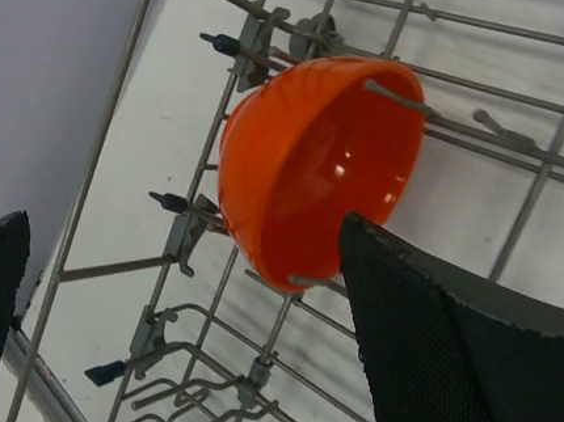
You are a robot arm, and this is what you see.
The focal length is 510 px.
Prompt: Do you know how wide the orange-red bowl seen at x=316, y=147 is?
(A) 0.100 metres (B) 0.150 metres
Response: (A)

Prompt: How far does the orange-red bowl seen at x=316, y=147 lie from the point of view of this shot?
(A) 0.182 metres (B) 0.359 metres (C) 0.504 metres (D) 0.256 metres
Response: (D)

